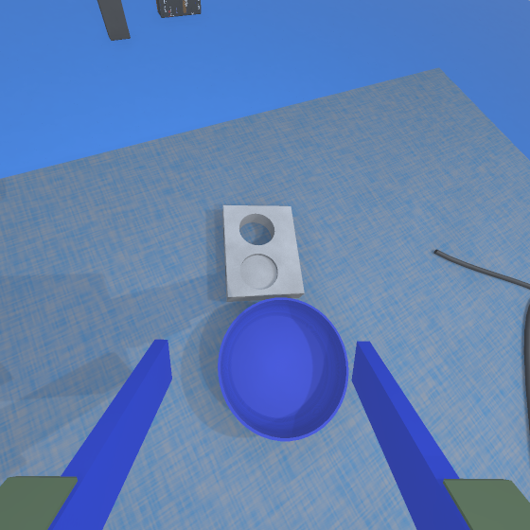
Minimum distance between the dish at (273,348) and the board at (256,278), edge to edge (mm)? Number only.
7
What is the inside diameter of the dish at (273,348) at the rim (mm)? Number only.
97
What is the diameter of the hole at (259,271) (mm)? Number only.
34
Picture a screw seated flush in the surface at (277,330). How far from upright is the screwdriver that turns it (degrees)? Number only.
0
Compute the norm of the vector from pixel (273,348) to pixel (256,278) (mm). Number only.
62
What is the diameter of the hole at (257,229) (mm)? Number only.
34
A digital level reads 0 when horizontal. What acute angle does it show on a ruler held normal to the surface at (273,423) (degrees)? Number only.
36
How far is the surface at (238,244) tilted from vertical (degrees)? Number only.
90
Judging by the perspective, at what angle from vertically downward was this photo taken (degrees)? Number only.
24
